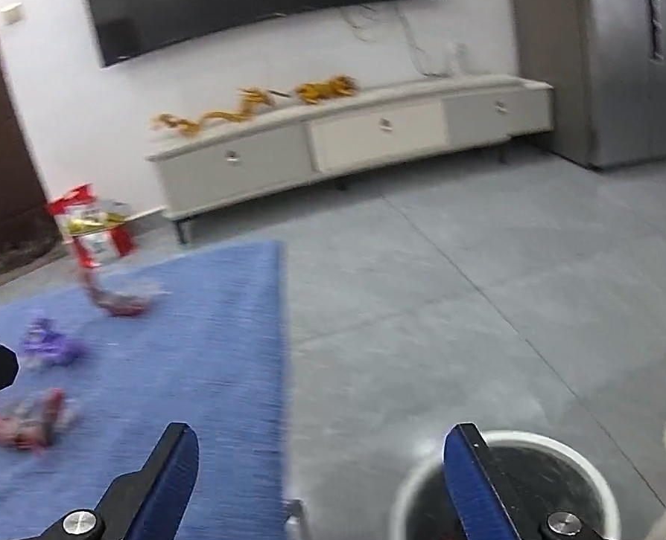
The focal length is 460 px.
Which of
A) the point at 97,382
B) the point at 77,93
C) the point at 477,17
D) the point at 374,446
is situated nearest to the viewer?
the point at 97,382

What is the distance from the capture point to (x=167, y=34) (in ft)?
5.422

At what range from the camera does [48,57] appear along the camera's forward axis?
159.4cm

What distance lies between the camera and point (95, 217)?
5.830ft

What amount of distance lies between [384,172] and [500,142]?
57.5 cm

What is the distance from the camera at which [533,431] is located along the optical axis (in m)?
0.776

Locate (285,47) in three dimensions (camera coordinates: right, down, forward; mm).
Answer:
(-200, -985, 1853)

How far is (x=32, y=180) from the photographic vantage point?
2318 millimetres

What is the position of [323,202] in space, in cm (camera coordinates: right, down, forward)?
(-3.9, -28.8, 195.3)

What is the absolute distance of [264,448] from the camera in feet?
0.929

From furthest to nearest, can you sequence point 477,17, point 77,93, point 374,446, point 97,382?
point 477,17 > point 77,93 > point 374,446 > point 97,382

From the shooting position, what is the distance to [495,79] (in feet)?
6.436

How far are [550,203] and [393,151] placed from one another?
68.6cm

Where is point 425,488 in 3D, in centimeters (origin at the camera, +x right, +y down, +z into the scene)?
(10.6, 24.4, 46.8)

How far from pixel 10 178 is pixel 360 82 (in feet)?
6.979

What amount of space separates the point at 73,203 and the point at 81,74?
1.924ft

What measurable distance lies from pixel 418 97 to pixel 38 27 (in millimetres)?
1709

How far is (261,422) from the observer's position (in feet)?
1.000

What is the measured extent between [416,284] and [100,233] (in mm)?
1356

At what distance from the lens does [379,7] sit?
1.857 m

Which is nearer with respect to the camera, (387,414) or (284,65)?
(387,414)

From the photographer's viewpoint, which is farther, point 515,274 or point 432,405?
point 515,274
